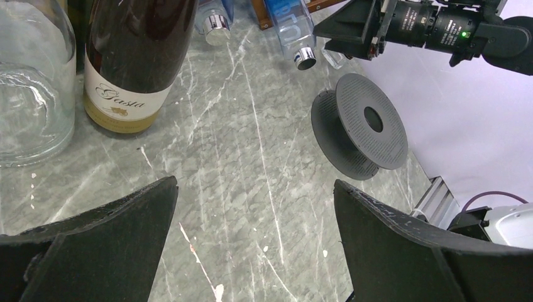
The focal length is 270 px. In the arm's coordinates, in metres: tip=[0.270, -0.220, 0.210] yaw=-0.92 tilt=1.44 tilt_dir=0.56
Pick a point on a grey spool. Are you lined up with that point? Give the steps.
Grey spool: pixel (354, 165)
Where the gripper would land if lowered vertically: (162, 244)
Offset right in the image ≈ 0.323 m
Offset up in the image ≈ 0.183 m
Image right, in the arm's axes = (cos(yaw), sin(yaw)) = (cos(-0.92), sin(-0.92)) = (0.606, -0.796)
Image up, in the arm's axes = (-sin(yaw), cos(yaw)) = (0.796, 0.606)
Move = offset right × image right + offset up × image up = 0.323 × (0.606, -0.796) + 0.183 × (0.796, 0.606) = (0.341, -0.146) m
Target = tip + move = (0.270, -0.220) + (0.341, -0.146) = (0.611, -0.366) m
Length of the move = √(0.341² + (-0.146)²) = 0.371 m
Lined up (within 0.02 m)? 0.371 ≥ 0.02, so no
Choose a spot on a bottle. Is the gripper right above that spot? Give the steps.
Bottle: pixel (139, 29)
Where the gripper would land if lowered vertically: (162, 244)
Offset right in the image ≈ -0.080 m
Offset up in the image ≈ 0.103 m
Image right, in the arm's axes = (cos(yaw), sin(yaw)) = (cos(-0.92), sin(-0.92)) = (0.606, -0.796)
Image up, in the arm's axes = (-sin(yaw), cos(yaw)) = (0.796, 0.606)
Move = offset right × image right + offset up × image up = -0.080 × (0.606, -0.796) + 0.103 × (0.796, 0.606) = (0.034, 0.126) m
Target = tip + move = (0.270, -0.220) + (0.034, 0.126) = (0.304, -0.094) m
Length of the move = √(0.034² + 0.126²) = 0.131 m
Lined up (within 0.02 m)? 0.131 ≥ 0.02, so no
